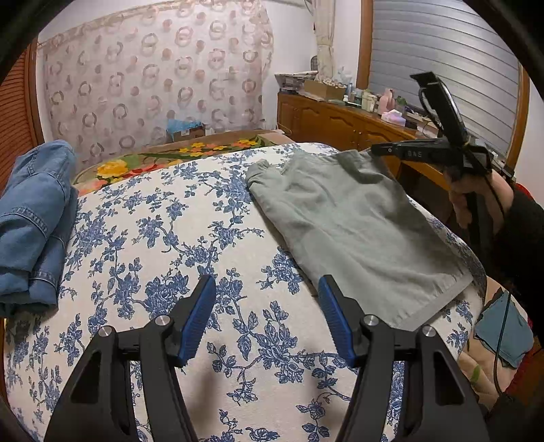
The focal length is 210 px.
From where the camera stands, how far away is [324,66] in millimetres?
1517

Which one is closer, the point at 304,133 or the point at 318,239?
the point at 318,239

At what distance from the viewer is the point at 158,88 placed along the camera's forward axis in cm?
136.1

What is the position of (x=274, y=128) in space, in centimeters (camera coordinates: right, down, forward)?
(8.7, -109.0, 210.5)

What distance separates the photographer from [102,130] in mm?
1296

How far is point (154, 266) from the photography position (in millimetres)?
185

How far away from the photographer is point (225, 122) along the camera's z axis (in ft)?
6.038

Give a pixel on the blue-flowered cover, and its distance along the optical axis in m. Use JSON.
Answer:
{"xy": [163, 245], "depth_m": 0.207}

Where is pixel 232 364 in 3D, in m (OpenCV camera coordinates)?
(-0.024, 0.096, 0.125)

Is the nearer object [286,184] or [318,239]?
[318,239]

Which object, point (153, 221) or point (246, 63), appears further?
point (246, 63)

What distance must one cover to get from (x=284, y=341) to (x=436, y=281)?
0.171m

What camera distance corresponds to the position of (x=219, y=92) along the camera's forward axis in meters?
1.629

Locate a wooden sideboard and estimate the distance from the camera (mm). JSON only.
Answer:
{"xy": [340, 119], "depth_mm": 1342}

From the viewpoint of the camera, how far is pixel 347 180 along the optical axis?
27.3 cm

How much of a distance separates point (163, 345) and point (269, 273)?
5.28 inches

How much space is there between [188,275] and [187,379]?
0.095 m

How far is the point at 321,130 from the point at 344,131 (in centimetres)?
26.0

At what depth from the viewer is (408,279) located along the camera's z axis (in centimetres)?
17.1
